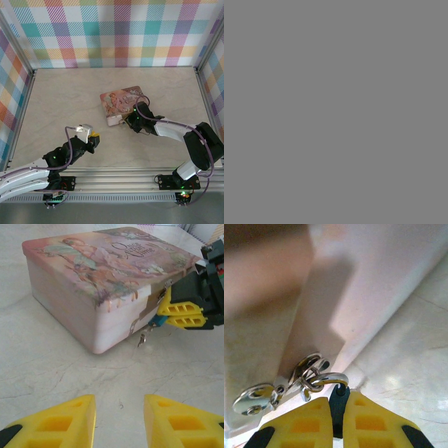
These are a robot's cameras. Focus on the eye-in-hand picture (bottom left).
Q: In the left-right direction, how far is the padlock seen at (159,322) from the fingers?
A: Roughly 5.5 centimeters right for the padlock seen at (159,322).
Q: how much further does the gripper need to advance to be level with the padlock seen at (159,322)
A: The padlock seen at (159,322) is 16.7 centimeters ahead.
